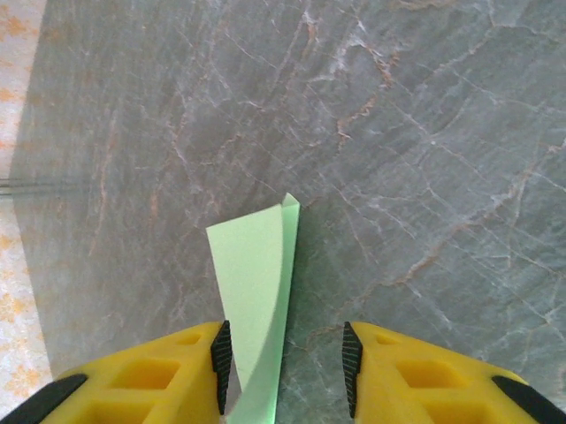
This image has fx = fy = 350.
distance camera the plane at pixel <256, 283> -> 0.209 m.
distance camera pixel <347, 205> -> 0.162 m.
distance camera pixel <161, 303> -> 0.299 m.
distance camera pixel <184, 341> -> 0.079 m.
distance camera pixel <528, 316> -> 0.117 m.
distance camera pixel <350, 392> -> 0.087 m.
